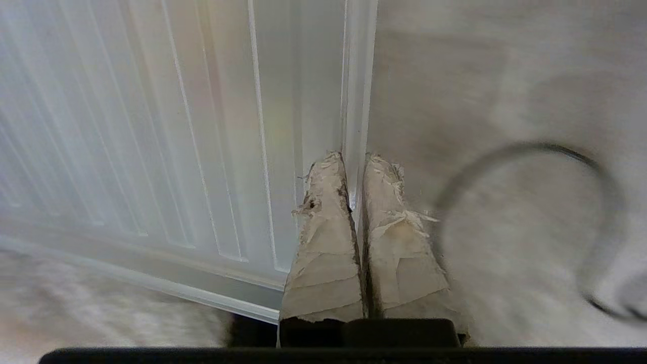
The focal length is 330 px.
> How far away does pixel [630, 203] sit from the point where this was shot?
36.0 centimeters
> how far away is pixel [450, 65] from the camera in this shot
32.4 centimeters
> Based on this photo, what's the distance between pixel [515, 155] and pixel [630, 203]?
14.1 centimeters
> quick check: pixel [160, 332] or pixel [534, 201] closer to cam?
pixel [534, 201]
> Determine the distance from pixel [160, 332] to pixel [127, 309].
8.5 centimeters
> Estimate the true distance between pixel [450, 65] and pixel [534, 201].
19.3 centimeters
